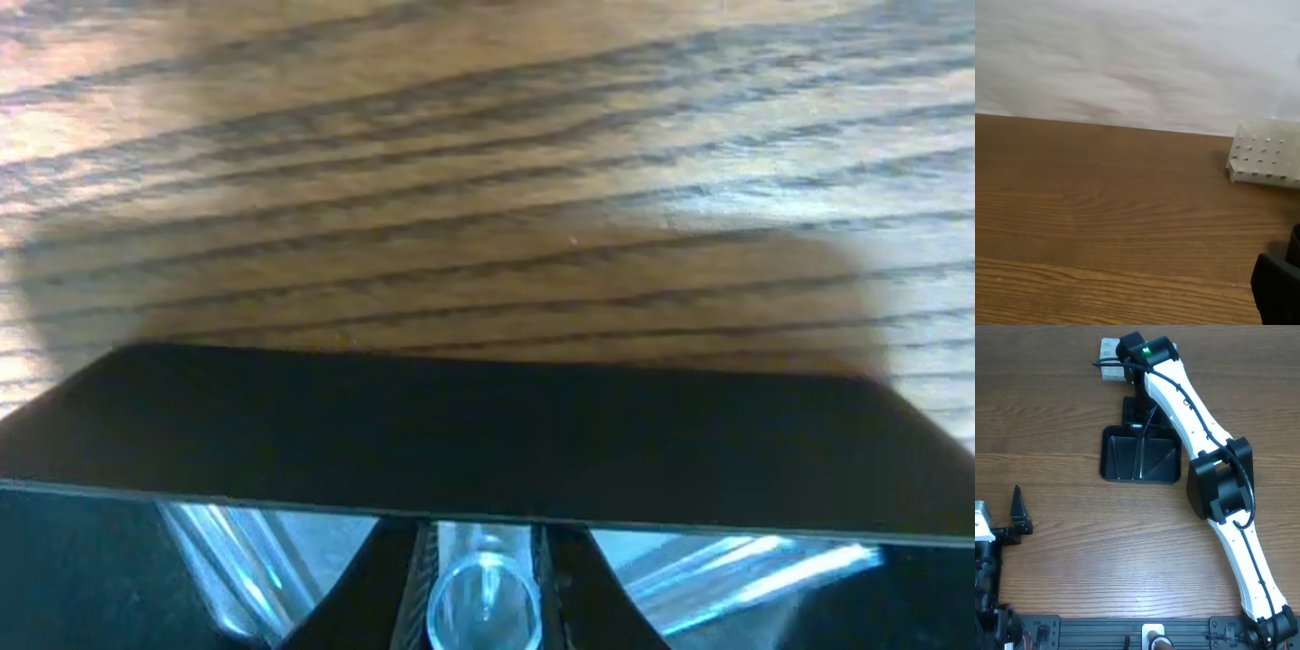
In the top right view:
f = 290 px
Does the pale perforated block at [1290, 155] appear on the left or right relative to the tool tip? Right.
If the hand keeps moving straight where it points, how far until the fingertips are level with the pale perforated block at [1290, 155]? 348 millimetres.
